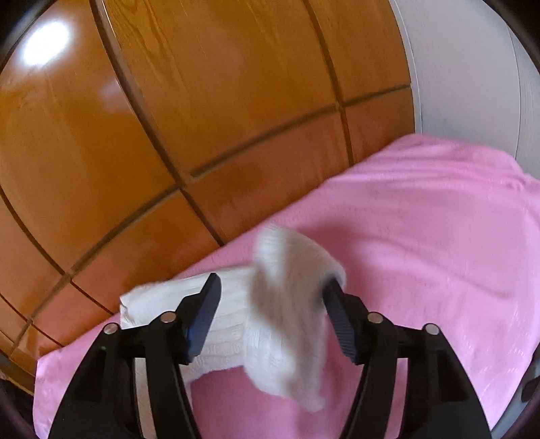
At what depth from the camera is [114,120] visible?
0.210 meters

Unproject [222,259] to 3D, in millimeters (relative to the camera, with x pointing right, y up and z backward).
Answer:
(-93, -67, -403)

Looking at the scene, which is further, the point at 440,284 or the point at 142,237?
the point at 142,237

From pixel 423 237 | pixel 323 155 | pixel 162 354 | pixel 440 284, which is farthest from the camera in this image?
pixel 323 155

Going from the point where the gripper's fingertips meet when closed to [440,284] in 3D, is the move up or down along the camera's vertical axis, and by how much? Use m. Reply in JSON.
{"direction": "down", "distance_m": 0.052}

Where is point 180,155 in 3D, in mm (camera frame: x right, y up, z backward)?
(-139, 109, -291)

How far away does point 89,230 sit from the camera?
26.1 centimetres

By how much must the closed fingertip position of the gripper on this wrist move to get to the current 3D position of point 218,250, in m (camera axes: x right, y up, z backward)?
(-0.106, -0.014, -0.291)

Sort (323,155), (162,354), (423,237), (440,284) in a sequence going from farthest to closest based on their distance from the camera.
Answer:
(323,155), (423,237), (440,284), (162,354)

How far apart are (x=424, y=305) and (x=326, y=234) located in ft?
0.683

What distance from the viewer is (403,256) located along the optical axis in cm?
28.5

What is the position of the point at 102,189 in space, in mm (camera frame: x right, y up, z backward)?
(-265, 58, -247)

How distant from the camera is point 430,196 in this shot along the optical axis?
0.357 m

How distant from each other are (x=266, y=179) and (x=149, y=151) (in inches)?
8.65

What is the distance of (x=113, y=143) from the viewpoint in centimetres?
22.5

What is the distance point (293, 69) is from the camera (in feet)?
0.940

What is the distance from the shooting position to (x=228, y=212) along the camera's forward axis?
392 mm

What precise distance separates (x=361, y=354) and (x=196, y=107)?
1.086 feet

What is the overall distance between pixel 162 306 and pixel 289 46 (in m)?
0.508

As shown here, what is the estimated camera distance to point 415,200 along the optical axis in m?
0.368

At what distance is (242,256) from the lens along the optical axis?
39.6 centimetres

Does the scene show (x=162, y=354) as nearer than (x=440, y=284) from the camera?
Yes

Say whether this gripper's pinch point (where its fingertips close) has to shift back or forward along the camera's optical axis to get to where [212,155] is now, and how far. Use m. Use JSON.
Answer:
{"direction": "forward", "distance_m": 0.188}

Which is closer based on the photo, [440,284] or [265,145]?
[440,284]

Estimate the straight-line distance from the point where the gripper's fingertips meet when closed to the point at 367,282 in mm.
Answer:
215

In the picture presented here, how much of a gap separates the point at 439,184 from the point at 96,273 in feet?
2.529

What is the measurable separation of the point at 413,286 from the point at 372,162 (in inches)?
13.32
